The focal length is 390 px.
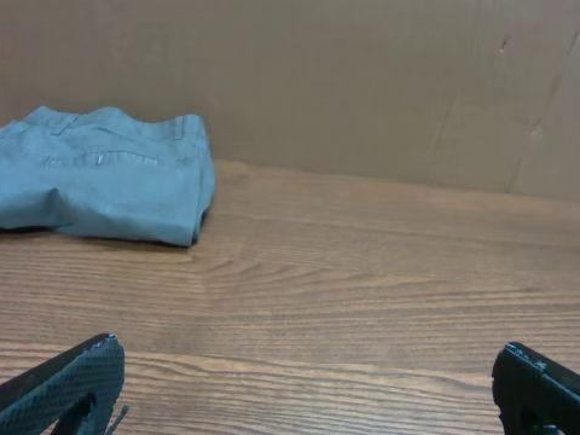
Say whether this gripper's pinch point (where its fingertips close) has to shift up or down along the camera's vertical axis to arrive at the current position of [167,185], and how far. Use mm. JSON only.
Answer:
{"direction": "up", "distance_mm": 69}

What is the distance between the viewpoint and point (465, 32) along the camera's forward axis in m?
0.51

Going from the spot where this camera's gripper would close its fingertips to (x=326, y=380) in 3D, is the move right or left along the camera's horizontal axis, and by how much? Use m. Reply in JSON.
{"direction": "right", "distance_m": 0.023}

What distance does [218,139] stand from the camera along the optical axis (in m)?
0.59

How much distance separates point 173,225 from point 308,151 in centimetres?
27.7

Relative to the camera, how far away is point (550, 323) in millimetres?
362

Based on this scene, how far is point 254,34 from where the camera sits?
20.19 inches

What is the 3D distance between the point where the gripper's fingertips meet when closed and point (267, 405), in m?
0.20

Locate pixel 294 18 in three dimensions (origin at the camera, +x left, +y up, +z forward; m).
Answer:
(-0.006, 0.255, 0.502)

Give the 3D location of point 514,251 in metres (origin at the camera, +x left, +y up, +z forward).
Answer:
(-0.278, -0.043, 0.469)

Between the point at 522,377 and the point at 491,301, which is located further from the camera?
the point at 491,301

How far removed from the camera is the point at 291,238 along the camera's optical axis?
44.3 cm

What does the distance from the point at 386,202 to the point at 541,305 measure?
9.10 inches

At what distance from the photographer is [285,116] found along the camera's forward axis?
0.57 m

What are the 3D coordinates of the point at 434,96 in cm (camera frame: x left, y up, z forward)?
(-20.8, 17.5, 55.2)

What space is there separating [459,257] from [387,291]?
0.403 ft

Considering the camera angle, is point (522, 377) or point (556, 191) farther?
point (556, 191)

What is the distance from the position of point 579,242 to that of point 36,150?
70.1cm

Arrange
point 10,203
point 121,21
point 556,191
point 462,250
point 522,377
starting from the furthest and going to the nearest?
point 556,191, point 121,21, point 462,250, point 10,203, point 522,377

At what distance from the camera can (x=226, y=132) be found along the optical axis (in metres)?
0.59

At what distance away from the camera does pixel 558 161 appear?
60.1 centimetres

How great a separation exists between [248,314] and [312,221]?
17.4 centimetres

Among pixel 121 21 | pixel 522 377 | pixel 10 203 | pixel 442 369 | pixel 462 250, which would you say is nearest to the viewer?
pixel 522 377

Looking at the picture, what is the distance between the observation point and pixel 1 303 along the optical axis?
0.32m

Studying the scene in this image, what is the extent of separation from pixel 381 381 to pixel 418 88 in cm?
41.5

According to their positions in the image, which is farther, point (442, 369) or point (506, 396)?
point (442, 369)

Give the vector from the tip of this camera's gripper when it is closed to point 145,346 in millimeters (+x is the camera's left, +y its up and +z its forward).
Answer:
(112, -62, 203)
